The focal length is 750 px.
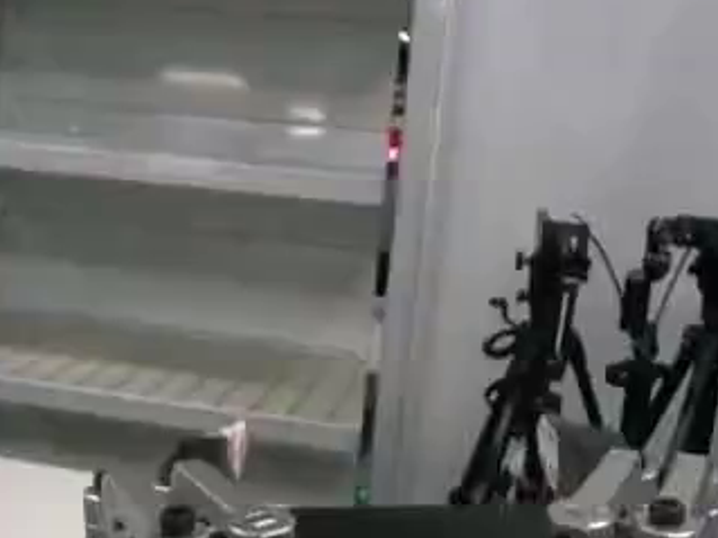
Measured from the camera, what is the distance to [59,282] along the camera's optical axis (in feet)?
5.078

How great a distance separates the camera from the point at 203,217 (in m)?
1.478

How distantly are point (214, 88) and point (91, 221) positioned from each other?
367mm

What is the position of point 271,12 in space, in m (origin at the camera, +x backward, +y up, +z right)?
(-1.441, 0.490, -0.167)

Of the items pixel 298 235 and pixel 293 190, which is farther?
pixel 298 235

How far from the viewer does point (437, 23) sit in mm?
1382

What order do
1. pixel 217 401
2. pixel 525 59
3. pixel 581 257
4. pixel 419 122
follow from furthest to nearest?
1. pixel 525 59
2. pixel 419 122
3. pixel 217 401
4. pixel 581 257

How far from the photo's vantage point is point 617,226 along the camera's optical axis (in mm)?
1539

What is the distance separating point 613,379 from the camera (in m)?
1.107

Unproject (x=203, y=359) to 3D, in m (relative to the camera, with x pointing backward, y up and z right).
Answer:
(-1.363, -0.164, -0.282)

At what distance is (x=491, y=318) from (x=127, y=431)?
78.0cm

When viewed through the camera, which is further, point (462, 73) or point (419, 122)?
point (462, 73)

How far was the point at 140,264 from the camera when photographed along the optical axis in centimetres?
151.3

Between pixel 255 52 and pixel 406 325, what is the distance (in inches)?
23.57

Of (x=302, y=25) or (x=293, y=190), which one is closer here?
(x=293, y=190)

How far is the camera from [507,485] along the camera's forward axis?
3.778 ft

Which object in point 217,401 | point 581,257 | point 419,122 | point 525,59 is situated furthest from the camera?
point 525,59

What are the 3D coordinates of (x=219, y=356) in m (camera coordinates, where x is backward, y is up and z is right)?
(-1.383, -0.163, -0.257)

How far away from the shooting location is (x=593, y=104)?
1519 mm

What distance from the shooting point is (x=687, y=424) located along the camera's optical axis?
1.129 meters

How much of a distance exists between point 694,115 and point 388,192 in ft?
2.927

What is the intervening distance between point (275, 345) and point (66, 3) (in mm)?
797

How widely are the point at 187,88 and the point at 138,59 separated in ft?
0.384
